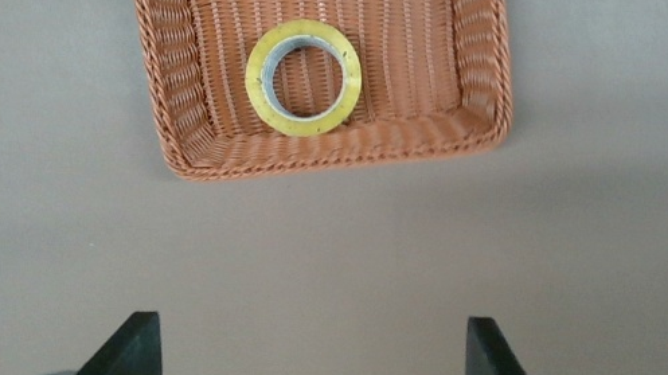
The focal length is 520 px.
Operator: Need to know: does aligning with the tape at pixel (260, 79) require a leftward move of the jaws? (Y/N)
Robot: Y
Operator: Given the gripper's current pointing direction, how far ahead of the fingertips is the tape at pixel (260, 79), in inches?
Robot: Around 13.6 inches to go.
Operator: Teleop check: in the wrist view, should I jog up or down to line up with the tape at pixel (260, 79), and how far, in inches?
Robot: Moving 3.8 inches up aligns it.
